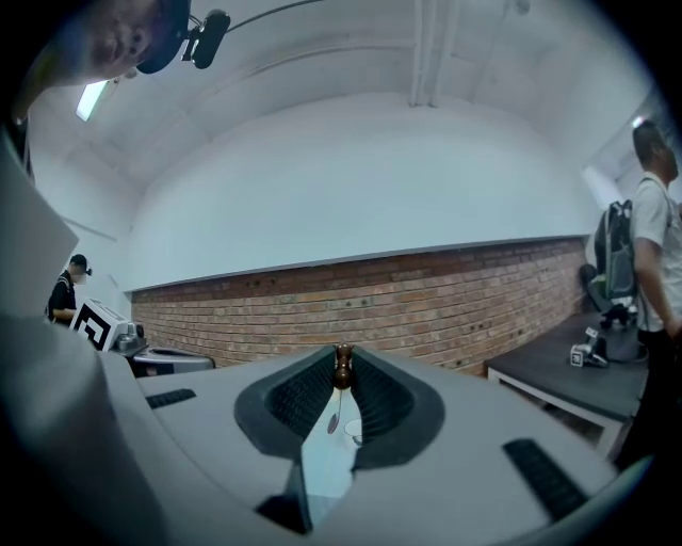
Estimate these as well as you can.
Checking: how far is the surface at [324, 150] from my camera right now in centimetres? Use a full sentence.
The distance from the camera to the surface at [324, 150] is 92 centimeters.
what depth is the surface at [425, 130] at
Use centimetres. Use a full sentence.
The distance between the camera and the surface at [425, 130] comes out to 87 centimeters.
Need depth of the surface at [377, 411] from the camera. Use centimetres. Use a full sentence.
In this image, the depth of the surface at [377, 411] is roughly 6 centimeters.
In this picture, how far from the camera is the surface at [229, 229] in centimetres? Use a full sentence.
From the viewpoint of this photo, the surface at [229, 229] is 89 centimeters away.
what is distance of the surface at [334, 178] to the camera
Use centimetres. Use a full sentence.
The range from the camera to the surface at [334, 178] is 86 centimeters.
